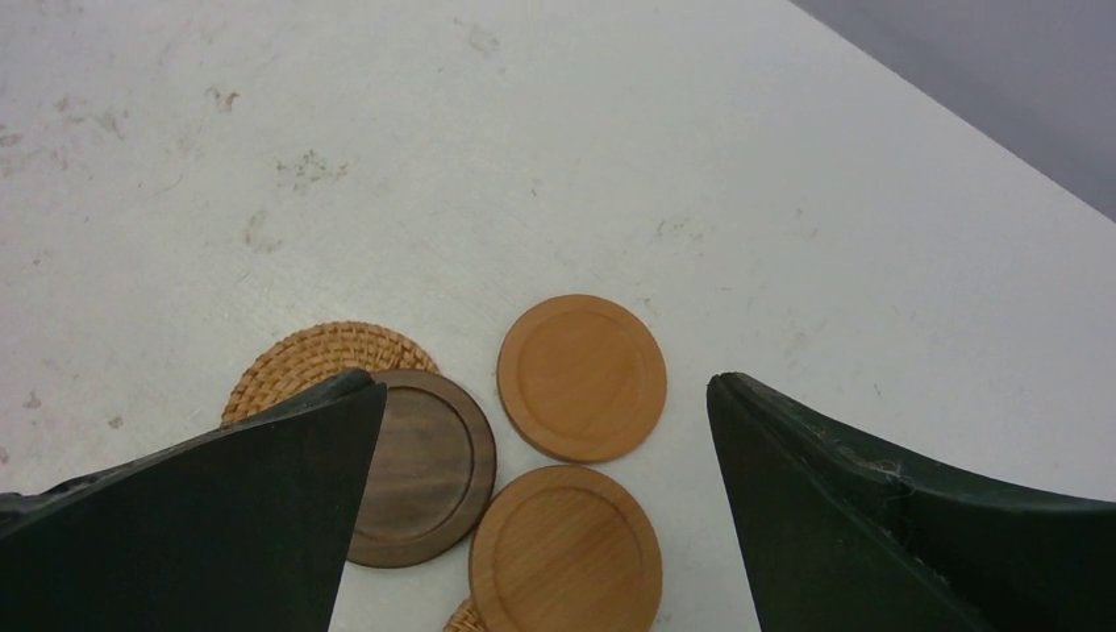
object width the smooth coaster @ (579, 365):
90 millimeters.
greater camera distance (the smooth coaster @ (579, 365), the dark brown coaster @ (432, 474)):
The smooth coaster.
